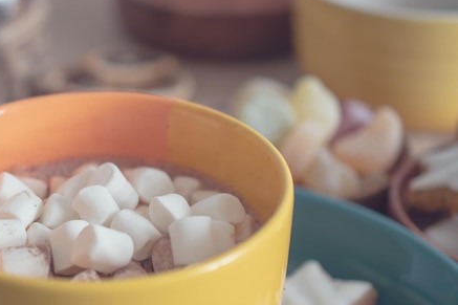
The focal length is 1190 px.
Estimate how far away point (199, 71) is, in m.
0.614
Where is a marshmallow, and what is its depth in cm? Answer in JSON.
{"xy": [373, 143], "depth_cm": 46.5}
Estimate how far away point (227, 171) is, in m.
0.359
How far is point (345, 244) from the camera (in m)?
0.402
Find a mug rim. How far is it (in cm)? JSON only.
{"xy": [104, 286], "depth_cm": 29.2}
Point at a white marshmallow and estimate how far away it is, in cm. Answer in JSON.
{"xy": [102, 248], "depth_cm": 31.6}
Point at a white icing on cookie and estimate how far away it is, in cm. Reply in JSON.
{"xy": [321, 304], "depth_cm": 38.1}
